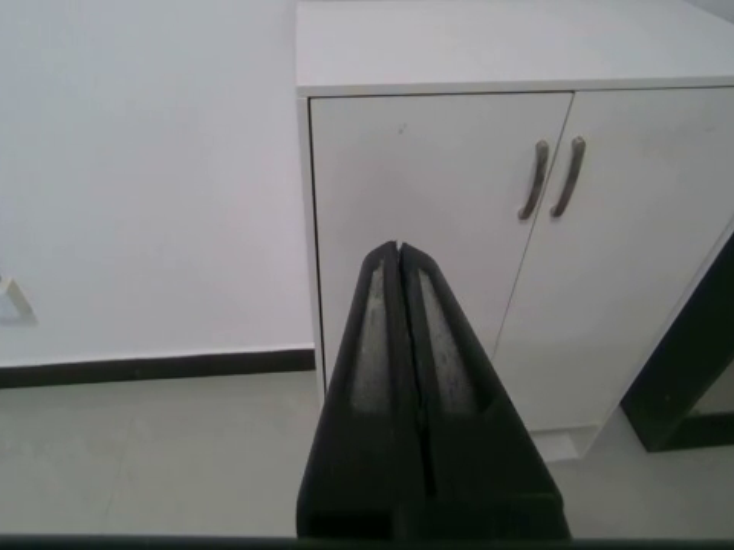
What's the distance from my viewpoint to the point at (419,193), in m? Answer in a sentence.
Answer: The distance between the lens and the point at (419,193) is 0.485m.
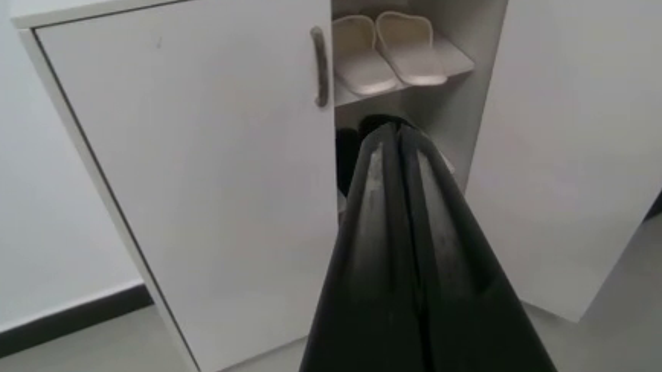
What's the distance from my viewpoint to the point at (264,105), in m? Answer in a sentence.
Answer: The distance between the lens and the point at (264,105) is 0.476m.
